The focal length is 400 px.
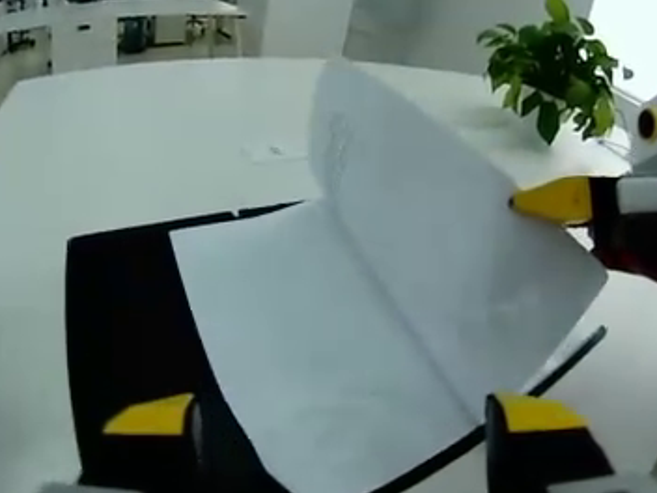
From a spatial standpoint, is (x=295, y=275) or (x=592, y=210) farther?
(x=295, y=275)

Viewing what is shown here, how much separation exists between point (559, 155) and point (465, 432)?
0.82m

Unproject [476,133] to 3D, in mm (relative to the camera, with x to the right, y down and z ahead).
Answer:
(328, -248, 802)

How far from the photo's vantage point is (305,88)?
0.83 metres

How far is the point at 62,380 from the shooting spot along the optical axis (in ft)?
0.76

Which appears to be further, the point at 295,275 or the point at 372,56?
the point at 372,56

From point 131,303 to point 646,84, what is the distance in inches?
104.62

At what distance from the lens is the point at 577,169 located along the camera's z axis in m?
0.78

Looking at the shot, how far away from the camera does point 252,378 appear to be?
0.885 feet

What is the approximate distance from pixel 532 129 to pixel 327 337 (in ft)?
2.70

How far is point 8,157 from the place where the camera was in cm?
43.4

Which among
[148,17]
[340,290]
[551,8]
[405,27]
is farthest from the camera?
[148,17]

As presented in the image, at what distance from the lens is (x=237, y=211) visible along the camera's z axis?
1.405 ft

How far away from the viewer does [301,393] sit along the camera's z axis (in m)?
0.27

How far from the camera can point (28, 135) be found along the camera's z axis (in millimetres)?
493

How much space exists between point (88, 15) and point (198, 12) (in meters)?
0.69

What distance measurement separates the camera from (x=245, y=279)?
1.134ft

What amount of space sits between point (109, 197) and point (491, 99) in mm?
1166

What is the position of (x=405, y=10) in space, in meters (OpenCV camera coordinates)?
(0.650, -2.000, 2.868)

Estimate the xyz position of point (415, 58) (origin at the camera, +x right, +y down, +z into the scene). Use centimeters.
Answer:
(73.6, -159.6, 303.2)

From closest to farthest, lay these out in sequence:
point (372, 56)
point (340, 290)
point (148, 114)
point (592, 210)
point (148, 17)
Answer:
1. point (592, 210)
2. point (340, 290)
3. point (148, 114)
4. point (372, 56)
5. point (148, 17)

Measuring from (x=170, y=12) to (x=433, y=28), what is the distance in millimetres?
2049

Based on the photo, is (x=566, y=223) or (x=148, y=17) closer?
(x=566, y=223)
